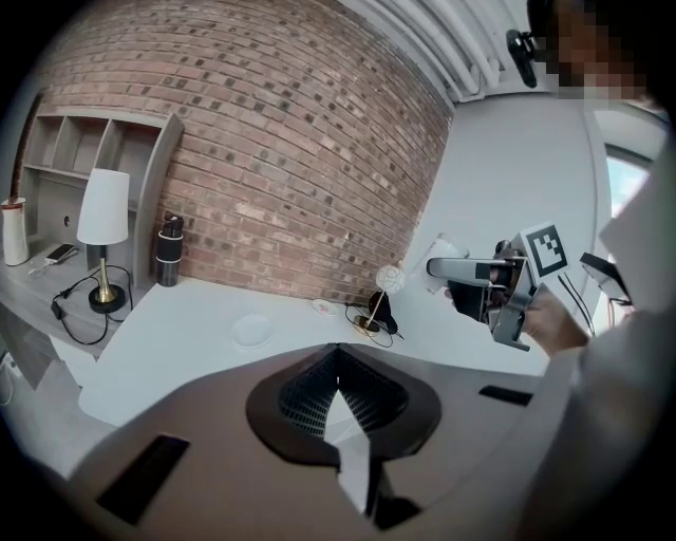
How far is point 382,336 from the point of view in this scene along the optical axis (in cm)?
77.7

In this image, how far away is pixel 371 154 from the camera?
72.5 cm

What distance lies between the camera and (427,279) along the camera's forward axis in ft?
0.67

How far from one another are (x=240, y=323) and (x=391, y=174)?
3.381 ft

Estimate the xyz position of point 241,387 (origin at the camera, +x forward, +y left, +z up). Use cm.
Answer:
(5.2, 4.0, -5.1)

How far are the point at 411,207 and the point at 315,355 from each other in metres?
1.14

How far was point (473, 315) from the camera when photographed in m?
0.20

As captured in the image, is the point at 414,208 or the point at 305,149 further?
the point at 414,208

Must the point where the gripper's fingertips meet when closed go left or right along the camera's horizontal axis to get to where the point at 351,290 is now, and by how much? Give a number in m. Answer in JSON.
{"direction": "right", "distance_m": 0.084}

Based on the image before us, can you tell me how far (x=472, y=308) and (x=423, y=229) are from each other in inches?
39.57

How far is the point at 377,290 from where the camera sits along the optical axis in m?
1.12

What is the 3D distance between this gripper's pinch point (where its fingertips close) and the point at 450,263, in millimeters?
159

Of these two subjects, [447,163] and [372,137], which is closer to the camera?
[372,137]

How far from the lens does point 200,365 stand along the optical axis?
276mm

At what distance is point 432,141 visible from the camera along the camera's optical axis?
0.88m

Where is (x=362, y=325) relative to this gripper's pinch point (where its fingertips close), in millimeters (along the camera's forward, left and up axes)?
(674, -126, -243)

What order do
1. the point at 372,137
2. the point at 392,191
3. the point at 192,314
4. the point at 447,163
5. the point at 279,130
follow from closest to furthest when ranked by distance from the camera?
the point at 192,314
the point at 279,130
the point at 372,137
the point at 392,191
the point at 447,163

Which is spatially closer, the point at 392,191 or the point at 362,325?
the point at 362,325

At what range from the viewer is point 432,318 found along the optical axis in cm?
87.5

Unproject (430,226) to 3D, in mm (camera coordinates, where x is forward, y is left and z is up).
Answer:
(1014, -661, 293)

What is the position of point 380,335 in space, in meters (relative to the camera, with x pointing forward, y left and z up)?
(0.779, -0.230, -0.352)

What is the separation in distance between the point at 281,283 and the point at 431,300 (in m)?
0.89

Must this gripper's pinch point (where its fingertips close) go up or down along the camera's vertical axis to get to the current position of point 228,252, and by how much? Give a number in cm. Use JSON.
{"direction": "up", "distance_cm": 12.1}

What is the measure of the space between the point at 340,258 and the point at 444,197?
0.87 metres

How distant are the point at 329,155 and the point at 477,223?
3.039 feet

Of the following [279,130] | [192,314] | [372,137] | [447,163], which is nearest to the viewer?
[192,314]

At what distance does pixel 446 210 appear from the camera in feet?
3.07
